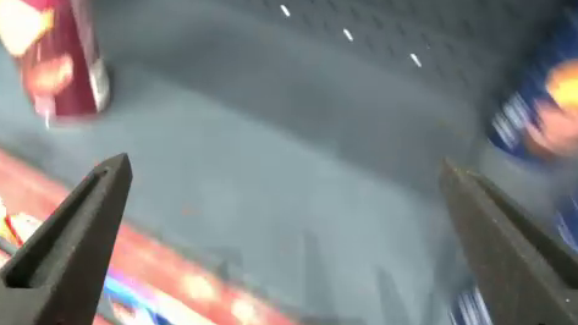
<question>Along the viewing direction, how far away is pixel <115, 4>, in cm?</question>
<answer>46.3 cm</answer>
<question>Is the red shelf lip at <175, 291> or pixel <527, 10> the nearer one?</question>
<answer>The red shelf lip at <175, 291></answer>
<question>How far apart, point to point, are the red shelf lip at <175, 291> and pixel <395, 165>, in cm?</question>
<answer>20.7 cm</answer>
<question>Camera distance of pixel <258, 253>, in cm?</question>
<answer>27.9 cm</answer>
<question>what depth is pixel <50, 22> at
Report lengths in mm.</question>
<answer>262 mm</answer>
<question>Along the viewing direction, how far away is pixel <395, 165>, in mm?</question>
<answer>349 mm</answer>
